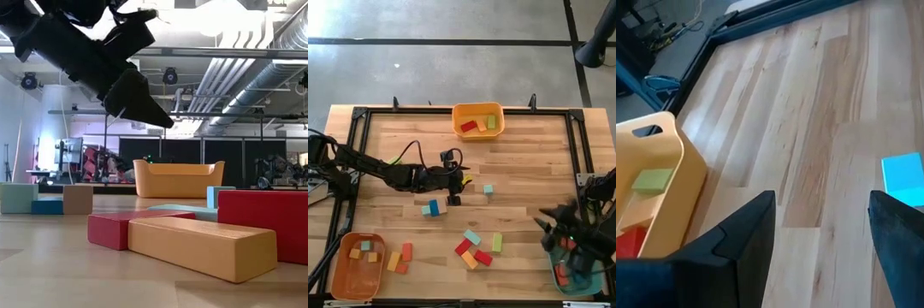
distance from camera to the small teal cube @ column 905, row 179: 7.4in
greater camera distance (pixel column 662, row 153, pixel column 921, row 106): pixel column 662, row 153
pixel column 628, row 56 depth estimate: 67.8in
proximity winner pixel column 732, row 56 vs pixel column 867, row 286: pixel column 867, row 286
depth at pixel column 918, row 212: 3.2in
camera range to pixel column 736, row 252: 2.4in
the small teal cube @ column 905, row 179 to pixel column 918, row 212 straight line: 4.7in
range pixel column 662, row 153 to pixel column 921, row 106: 12.3in
